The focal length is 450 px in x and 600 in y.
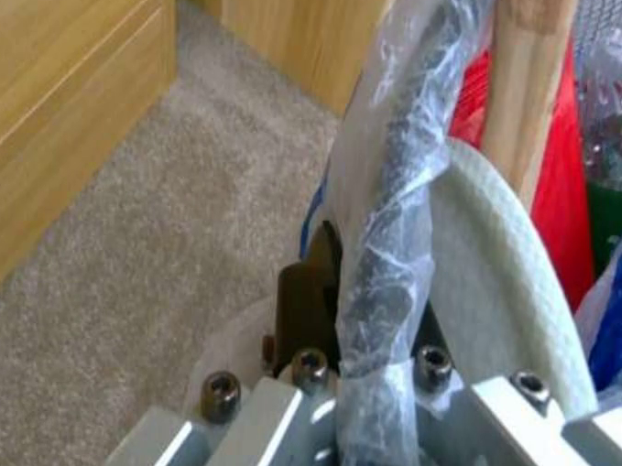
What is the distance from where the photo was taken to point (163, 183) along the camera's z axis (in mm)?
398

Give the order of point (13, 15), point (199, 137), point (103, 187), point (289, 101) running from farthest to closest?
point (289, 101), point (199, 137), point (103, 187), point (13, 15)

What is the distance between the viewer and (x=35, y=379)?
0.997 ft

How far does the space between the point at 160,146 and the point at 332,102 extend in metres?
0.18

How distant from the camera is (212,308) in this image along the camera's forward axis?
362mm

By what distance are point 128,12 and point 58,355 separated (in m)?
0.20

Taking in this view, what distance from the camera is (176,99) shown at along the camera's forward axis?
1.448 feet

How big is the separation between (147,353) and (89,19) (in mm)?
195

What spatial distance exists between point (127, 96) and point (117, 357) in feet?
0.56

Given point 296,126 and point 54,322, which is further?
point 296,126

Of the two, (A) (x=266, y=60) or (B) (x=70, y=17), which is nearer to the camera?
(B) (x=70, y=17)

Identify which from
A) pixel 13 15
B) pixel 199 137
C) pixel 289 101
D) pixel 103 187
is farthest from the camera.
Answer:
pixel 289 101

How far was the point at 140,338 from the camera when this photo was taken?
1.102 ft

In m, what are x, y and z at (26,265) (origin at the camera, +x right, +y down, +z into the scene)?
(-0.221, 0.019, 0.335)

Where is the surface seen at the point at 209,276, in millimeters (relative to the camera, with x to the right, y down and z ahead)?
(-86, 28, 372)

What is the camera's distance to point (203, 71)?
466 mm

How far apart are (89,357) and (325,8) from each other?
310 mm

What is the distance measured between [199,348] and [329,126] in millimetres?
234

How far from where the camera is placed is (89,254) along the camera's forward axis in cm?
35.2

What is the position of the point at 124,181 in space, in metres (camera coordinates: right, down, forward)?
(-0.165, -0.034, 0.388)

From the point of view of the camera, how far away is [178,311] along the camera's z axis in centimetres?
35.3

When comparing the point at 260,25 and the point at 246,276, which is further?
the point at 260,25

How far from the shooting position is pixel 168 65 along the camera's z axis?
0.43 meters
